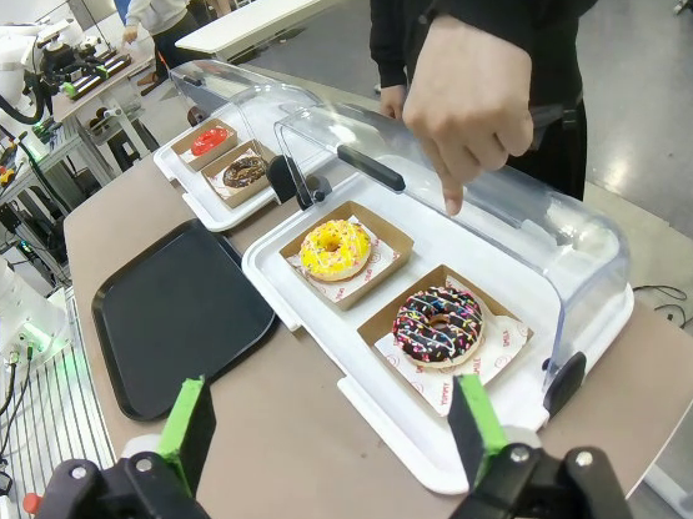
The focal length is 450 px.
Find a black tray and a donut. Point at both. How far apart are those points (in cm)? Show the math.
Black tray: at (179, 313), depth: about 65.5 cm
Donut: at (436, 328), depth: about 43.8 cm
Gap across the image: about 32.7 cm
Depth gap = 65.5 - 43.8 = 21.7 cm
Straight-line distance = sqrt(gap across the image^2 + depth gap^2) = sqrt(32.7^2 + 21.7^2) = 39.2 cm
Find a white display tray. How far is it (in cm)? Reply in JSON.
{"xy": [406, 422], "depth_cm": 41.8}
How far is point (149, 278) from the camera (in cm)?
73.9
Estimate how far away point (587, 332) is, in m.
0.345
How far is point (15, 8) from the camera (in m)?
3.528
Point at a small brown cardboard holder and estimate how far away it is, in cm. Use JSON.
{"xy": [376, 225], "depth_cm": 59.9}
